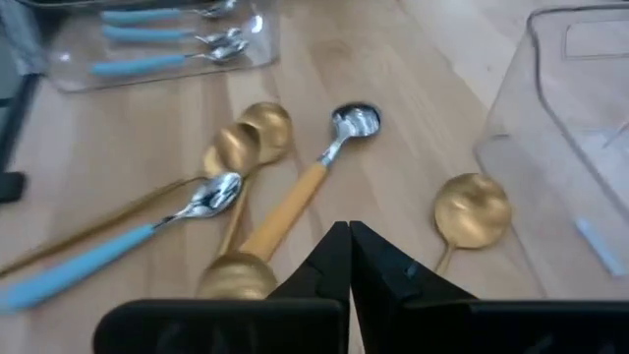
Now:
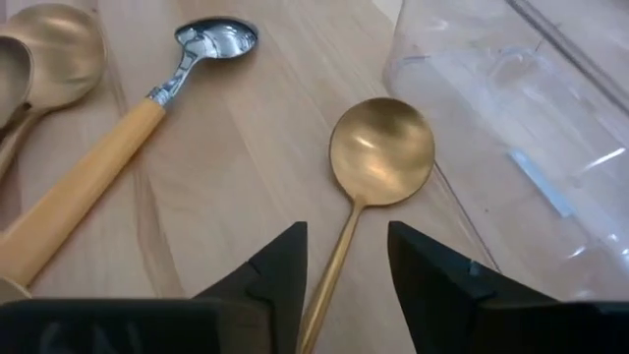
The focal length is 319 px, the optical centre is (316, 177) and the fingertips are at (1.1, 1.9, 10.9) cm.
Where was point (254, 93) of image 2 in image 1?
[380, 159]
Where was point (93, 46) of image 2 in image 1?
[287, 128]
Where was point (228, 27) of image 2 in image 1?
[361, 111]
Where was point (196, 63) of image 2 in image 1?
[345, 139]
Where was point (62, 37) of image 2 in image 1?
[273, 124]
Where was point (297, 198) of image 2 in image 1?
[409, 236]
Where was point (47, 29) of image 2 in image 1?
[266, 119]
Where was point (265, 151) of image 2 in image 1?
[388, 202]
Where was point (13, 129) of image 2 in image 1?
[247, 176]
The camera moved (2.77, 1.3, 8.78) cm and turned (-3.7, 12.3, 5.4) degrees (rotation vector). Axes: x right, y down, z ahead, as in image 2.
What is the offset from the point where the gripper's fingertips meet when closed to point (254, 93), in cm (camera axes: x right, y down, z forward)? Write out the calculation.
Same point in image 1: (380, 159)
Lens distortion: small
With the camera's turn undone = (380, 159) rotated by (3.7, -12.3, -5.4) degrees = (308, 136)
Parallax in x = 308 - 254 = 54 px
Pixels from centre = 308 - 316 = -8 px
Depth = (focal length × move right - pixels from centre × move ahead) / parallax = (319 × 2.77 - (-8) × 8.78) / 54 = (883.63 - (-70.24)) / 54 = 953.87 / 54 = 17.7 cm
Right of the camera = (x - centre x) × depth / focal length = (254 - 316) × 17.7 / 319 = -3.4 cm
Down from the camera = (y - centre y) × depth / focal length = (93 - 177) × 17.7 / 319 = -4.7 cm
From the fingertips = (right, down, depth) - fingertips = (-3.4, -4.7, 17.7) - (1.1, 1.9, 10.9) = (-4.5, -6.6, 6.8) cm
Between the fingers? no
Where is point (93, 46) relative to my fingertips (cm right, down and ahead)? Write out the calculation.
Same point in image 1: (287, 128)
Lens distortion: small
With the camera's turn undone = (287, 128) rotated by (3.7, -12.3, -5.4) degrees = (209, 110)
Parallax in x = 209 - 93 = 116 px
Pixels from centre = 209 - 316 = -107 px
Depth = (focal length × move right - pixels from centre × move ahead) / parallax = (319 × 2.77 - (-107) × 8.78) / 116 = (883.63 - (-939.46)) / 116 = 1823.09 / 116 = 15.7 cm
Right of the camera = (x - centre x) × depth / focal length = (93 - 316) × 15.7 / 319 = -11.0 cm
Down from the camera = (y - centre y) × depth / focal length = (46 - 177) × 15.7 / 319 = -6.4 cm
From the fingertips = (right, down, depth) - fingertips = (-11.0, -6.4, 15.7) - (1.1, 1.9, 10.9) = (-12.1, -8.3, 4.8) cm
Between the fingers? no
